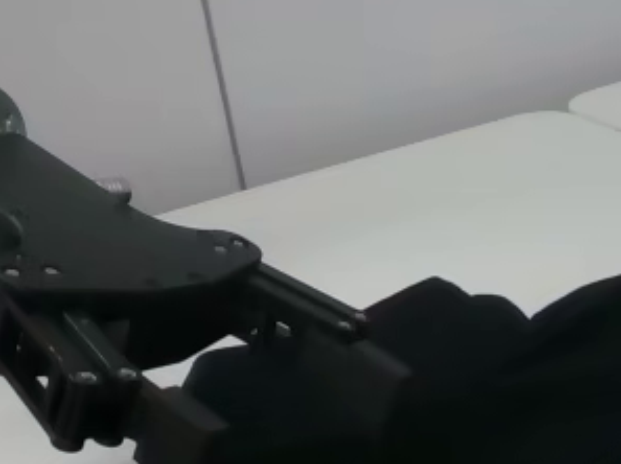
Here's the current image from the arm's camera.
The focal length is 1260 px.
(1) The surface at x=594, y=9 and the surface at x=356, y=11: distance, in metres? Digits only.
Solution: 0.176
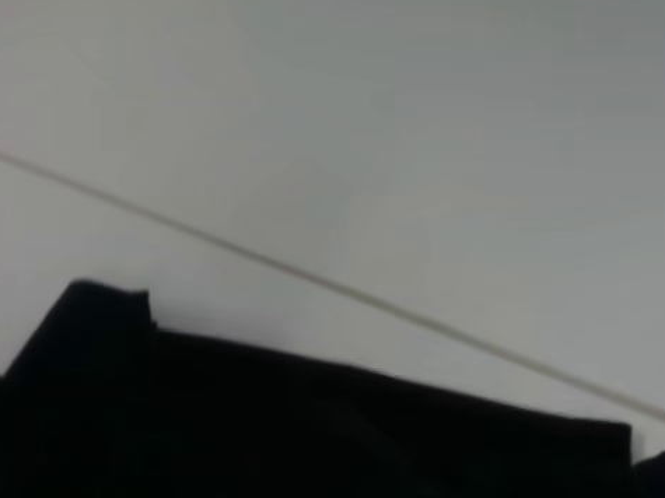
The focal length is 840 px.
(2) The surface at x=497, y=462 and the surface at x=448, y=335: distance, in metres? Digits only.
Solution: 0.063
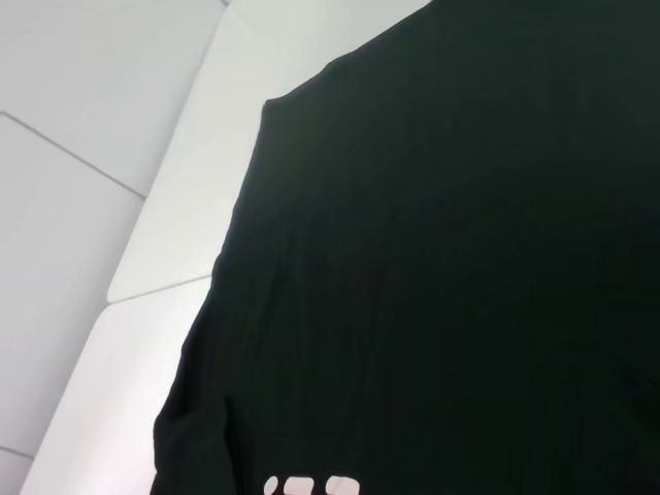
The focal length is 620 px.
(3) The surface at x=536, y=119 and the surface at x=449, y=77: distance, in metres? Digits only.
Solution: 0.121
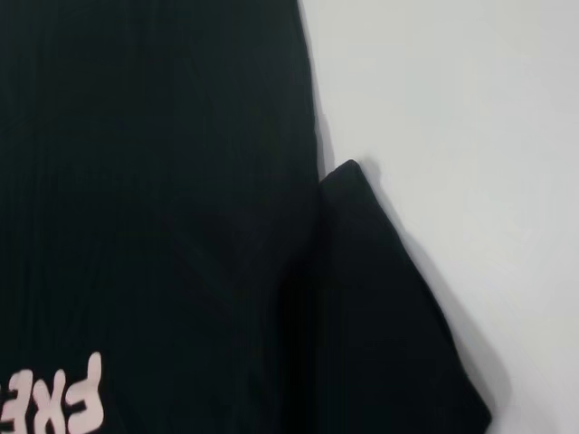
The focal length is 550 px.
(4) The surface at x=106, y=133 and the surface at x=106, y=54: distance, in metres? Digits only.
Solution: 0.081
